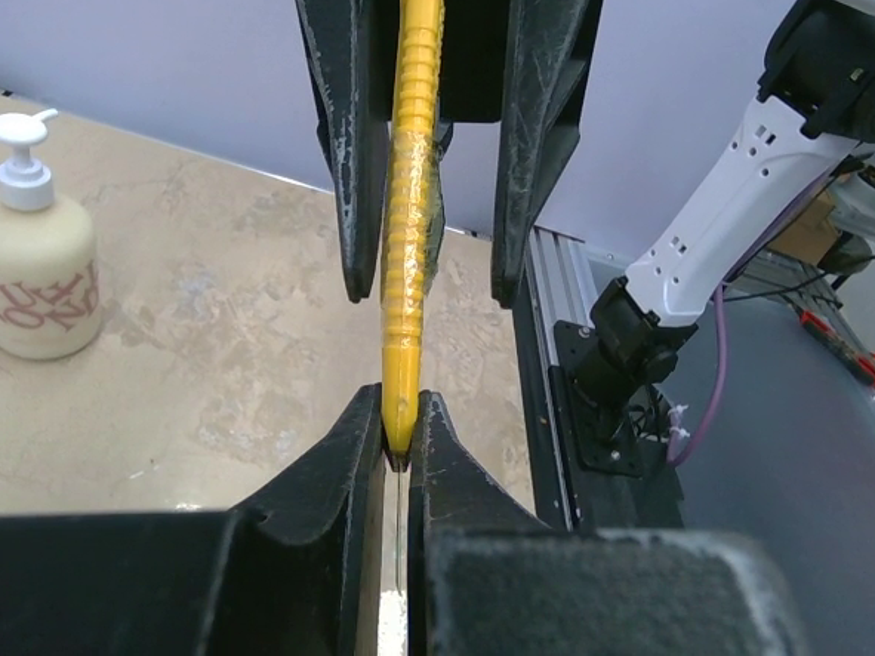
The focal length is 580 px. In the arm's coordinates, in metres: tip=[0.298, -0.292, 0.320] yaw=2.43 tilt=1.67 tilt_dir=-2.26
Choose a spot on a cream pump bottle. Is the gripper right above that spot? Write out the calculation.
Cream pump bottle: pixel (36, 256)
Going straight down, the gripper lands at: (401, 400)
Gap right in the image ≈ -0.210 m
Gap up in the image ≈ 0.215 m
Image right, in the arm's axes = (cos(yaw), sin(yaw)) = (cos(2.43), sin(2.43)) = (-0.757, 0.653)
Image up, in the arm's axes = (-sin(yaw), cos(yaw)) = (-0.653, -0.757)
Move = gap right * image right + gap up * image up = -0.210 * (-0.757, 0.653) + 0.215 * (-0.653, -0.757) = (0.019, -0.300) m
Goal = tip + move = (0.298, -0.292) + (0.019, -0.300) = (0.317, -0.592) m
Length of the move = sqrt(0.019^2 + (-0.300)^2) = 0.301 m
Lined up (within 0.02 m)? 0.301 >= 0.02, so no
